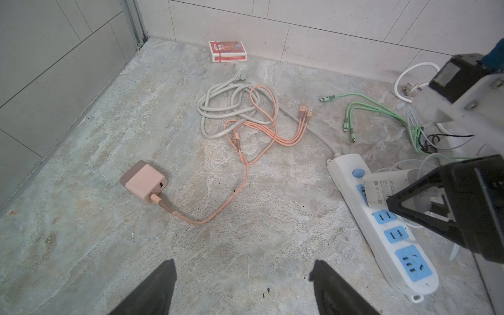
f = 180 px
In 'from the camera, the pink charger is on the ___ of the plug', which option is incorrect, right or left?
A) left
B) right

B) right

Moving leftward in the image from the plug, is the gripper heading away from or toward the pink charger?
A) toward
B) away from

A) toward

